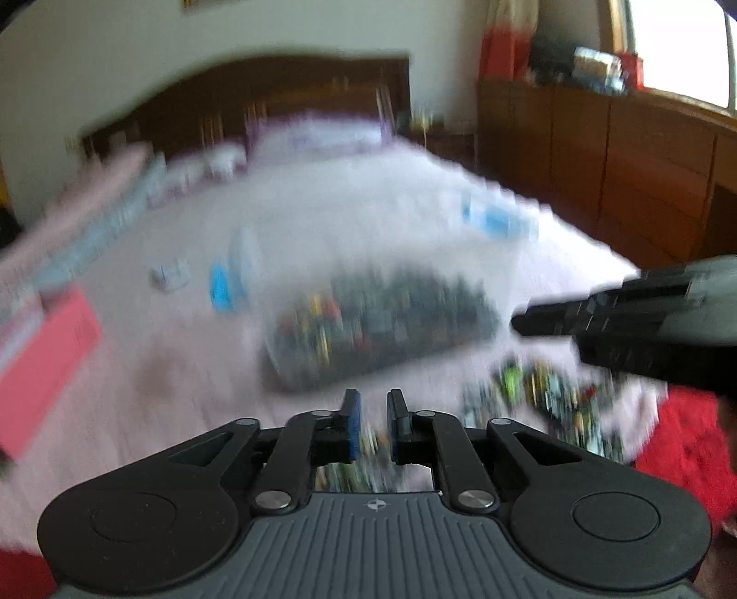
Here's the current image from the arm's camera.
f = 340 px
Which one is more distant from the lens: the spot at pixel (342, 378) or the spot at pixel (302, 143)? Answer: The spot at pixel (302, 143).
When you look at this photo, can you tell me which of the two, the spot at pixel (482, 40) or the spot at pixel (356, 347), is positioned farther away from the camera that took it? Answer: The spot at pixel (482, 40).
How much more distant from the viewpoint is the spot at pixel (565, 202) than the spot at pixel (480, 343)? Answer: 108.6 centimetres.
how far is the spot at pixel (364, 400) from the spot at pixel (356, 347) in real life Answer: 5.1 centimetres.
